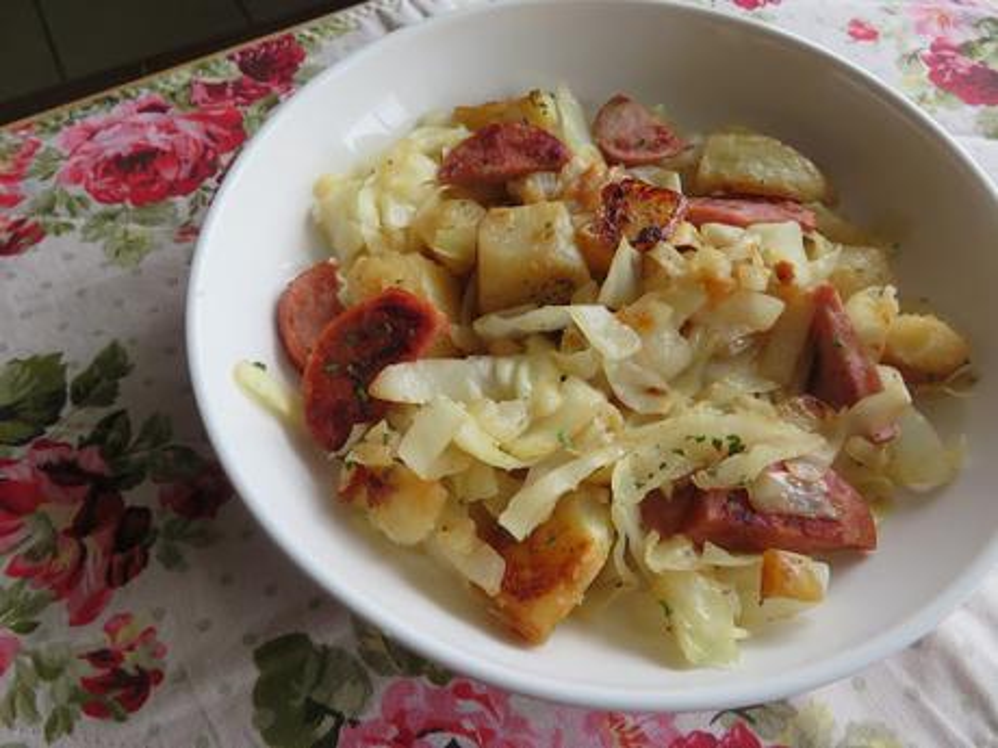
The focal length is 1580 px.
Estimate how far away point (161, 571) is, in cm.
36.5
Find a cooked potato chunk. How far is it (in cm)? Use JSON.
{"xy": [552, 566], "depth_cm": 33.2}
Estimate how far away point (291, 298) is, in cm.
38.3
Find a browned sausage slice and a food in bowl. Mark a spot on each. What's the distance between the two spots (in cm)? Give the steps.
Browned sausage slice: pixel (762, 525), depth ≈ 34.1 cm
Food in bowl: pixel (610, 367), depth ≈ 36.0 cm
Difference across the image ≈ 4.7 cm
Depth difference = 36.0 - 34.1 = 1.9 cm
Total distance = √(difference across the image² + depth difference²) = √(4.7² + 1.9²) = 5.1 cm
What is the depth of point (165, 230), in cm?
43.5
